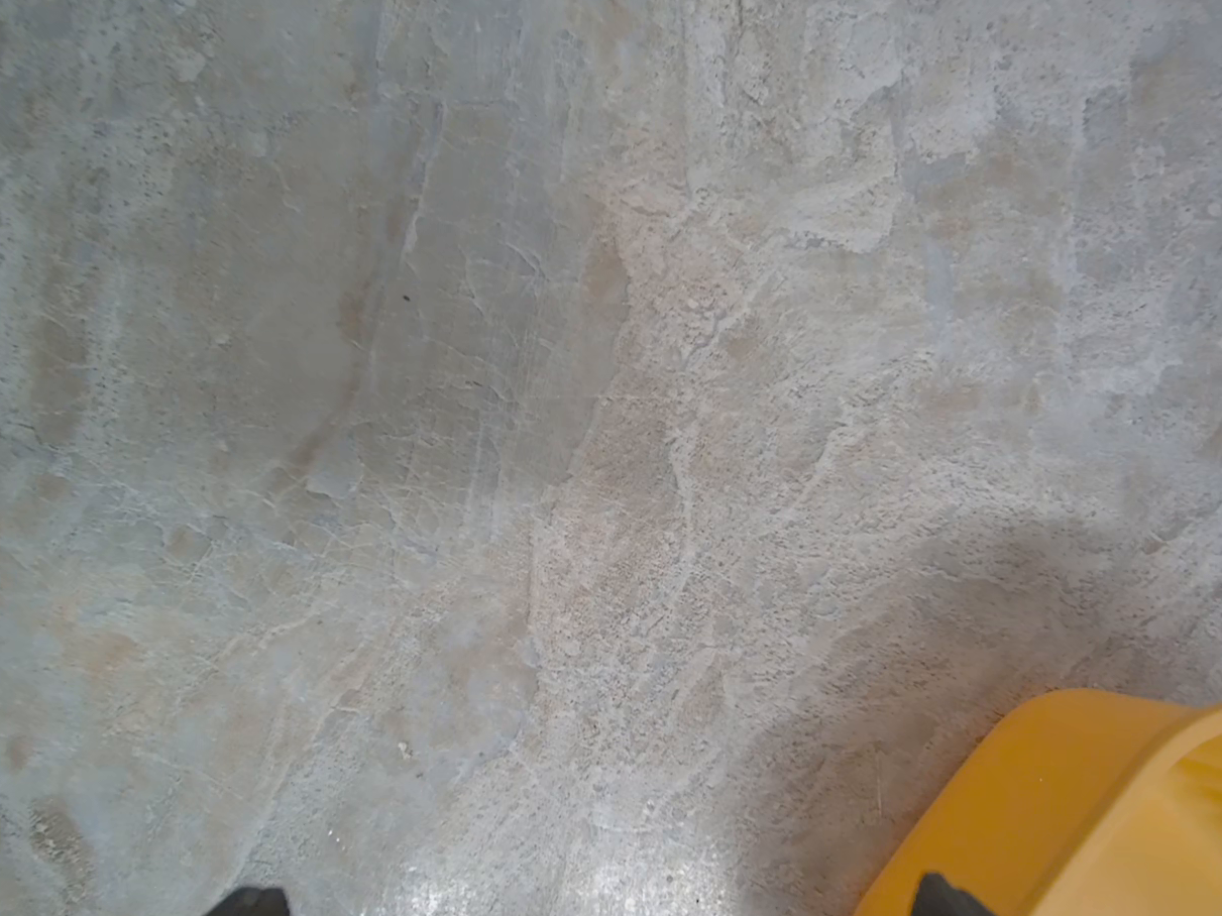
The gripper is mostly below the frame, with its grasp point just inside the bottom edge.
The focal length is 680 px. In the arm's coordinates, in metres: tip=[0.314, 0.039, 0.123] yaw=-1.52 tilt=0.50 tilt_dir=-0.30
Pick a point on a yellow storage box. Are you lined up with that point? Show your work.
Yellow storage box: pixel (1212, 787)
Going straight down, the gripper lands at: (539, 702)
Offset right in the image ≈ 0.224 m
Offset up in the image ≈ -0.032 m
Image right, in the arm's axes = (cos(yaw), sin(yaw)) = (cos(-1.52), sin(-1.52)) = (0.051, -0.999)
Image up, in the arm's axes = (-sin(yaw), cos(yaw)) = (0.999, 0.051)
Move = offset right * image right + offset up * image up = 0.224 * (0.051, -0.999) + (-0.032) * (0.999, 0.051) = (-0.021, -0.225) m
New position = tip + move = (0.314, 0.039) + (-0.021, -0.225) = (0.293, -0.186) m
Length of the move = sqrt((-0.021)^2 + (-0.225)^2) = 0.226 m
Lined up (within 0.02 m)? 0.226 >= 0.02, so no
